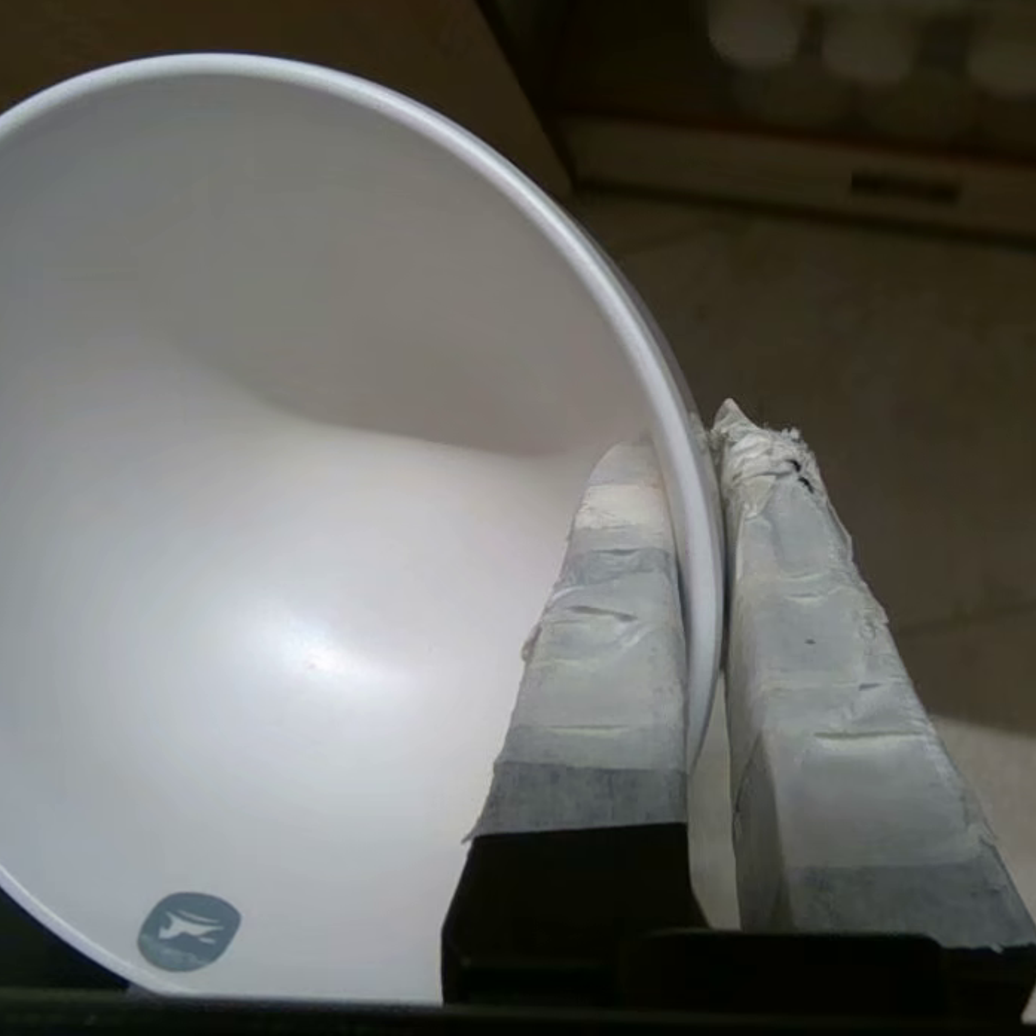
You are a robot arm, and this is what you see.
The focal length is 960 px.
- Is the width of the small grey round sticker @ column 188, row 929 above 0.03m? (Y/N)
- N.
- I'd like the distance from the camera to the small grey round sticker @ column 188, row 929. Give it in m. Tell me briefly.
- Approximately 0.131m.
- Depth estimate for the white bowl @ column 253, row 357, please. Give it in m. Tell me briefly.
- Approximately 0.151m.
